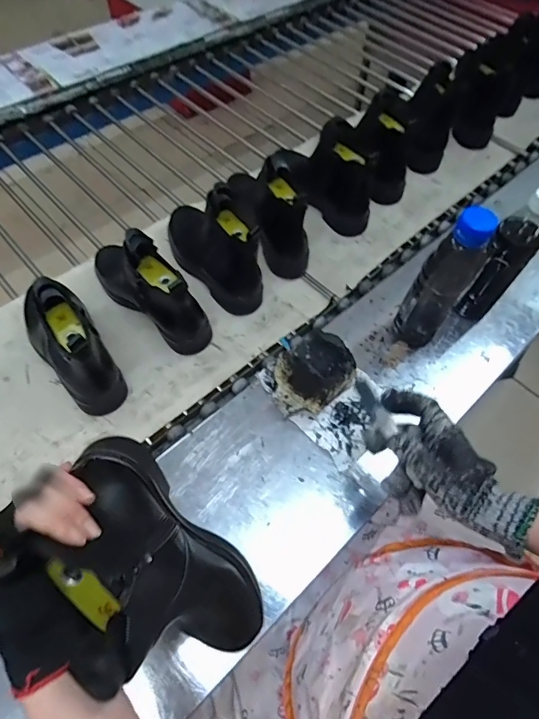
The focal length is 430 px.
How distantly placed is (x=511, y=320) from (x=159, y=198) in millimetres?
668

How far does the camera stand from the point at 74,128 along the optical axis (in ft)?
3.08

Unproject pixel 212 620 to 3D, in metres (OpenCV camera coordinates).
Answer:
(-0.054, 0.244, 0.403)

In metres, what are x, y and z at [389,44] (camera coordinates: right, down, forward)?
(0.339, -0.889, 1.215)

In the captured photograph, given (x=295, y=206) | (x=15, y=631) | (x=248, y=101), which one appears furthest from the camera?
(x=248, y=101)

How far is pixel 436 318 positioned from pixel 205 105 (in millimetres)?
770

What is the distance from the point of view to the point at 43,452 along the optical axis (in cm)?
56.8

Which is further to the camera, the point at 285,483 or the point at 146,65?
the point at 146,65

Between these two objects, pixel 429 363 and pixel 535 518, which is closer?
pixel 535 518

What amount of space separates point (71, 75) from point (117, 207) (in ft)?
1.40

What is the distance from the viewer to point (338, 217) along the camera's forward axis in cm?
79.0

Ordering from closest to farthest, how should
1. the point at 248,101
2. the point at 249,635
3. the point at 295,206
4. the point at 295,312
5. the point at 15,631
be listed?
the point at 15,631 → the point at 249,635 → the point at 295,206 → the point at 295,312 → the point at 248,101

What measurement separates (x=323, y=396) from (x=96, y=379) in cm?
28.4

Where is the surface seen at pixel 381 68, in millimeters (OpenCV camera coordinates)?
(308, -802, 1186)

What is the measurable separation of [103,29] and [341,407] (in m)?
1.17

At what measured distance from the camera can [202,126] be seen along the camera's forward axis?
95.6 cm

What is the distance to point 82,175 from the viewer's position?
86.1 centimetres

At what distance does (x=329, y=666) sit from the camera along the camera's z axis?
363mm

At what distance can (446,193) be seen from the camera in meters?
0.86

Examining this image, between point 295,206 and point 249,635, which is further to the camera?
point 295,206

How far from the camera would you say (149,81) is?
1.04 m

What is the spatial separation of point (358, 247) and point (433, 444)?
18.15 inches

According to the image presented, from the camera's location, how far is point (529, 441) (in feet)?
4.31
